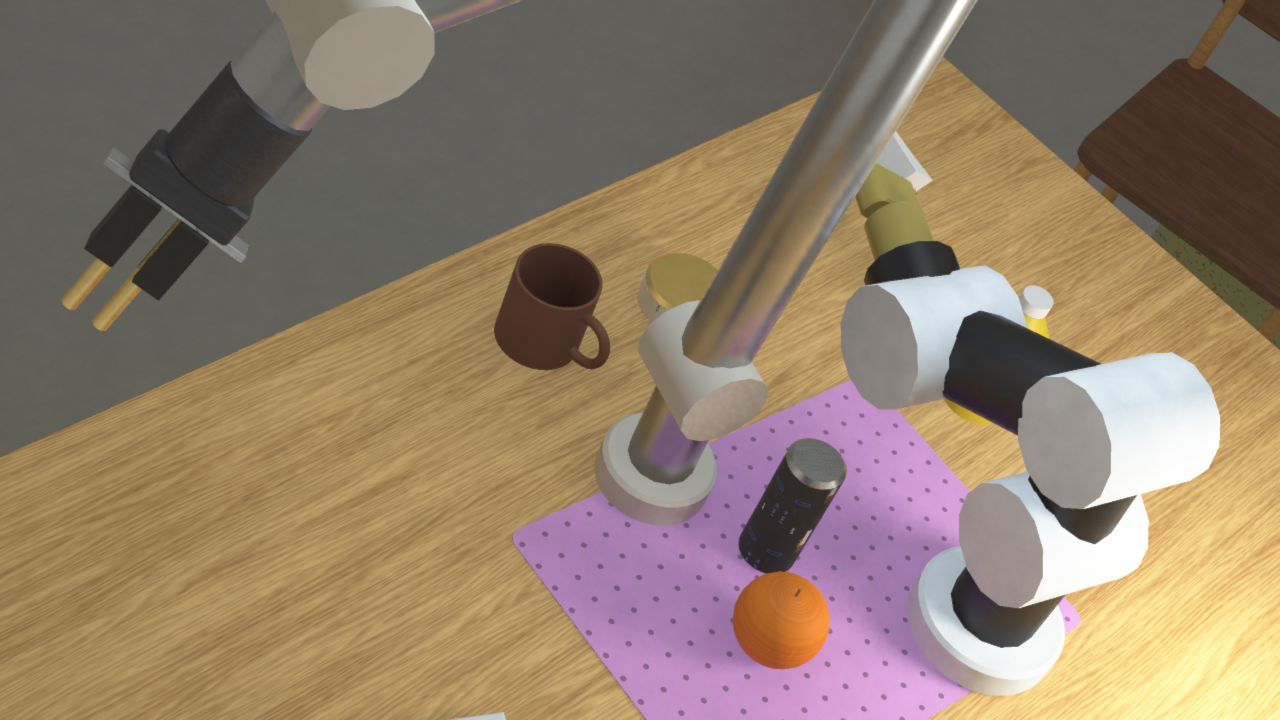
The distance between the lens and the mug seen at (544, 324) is 1.70 m.
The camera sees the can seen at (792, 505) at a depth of 1.59 m.
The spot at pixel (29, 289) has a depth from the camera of 2.83 m.
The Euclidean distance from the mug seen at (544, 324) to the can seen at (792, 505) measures 0.28 m.
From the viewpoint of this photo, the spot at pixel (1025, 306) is 1.77 m away.
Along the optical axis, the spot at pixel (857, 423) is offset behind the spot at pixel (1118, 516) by 0.29 m.
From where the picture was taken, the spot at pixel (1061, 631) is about 1.67 m away.
